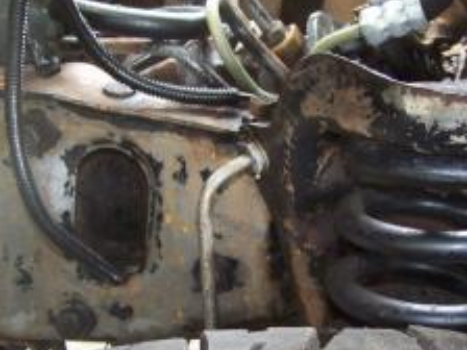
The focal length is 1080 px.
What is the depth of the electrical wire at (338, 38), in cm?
70.5
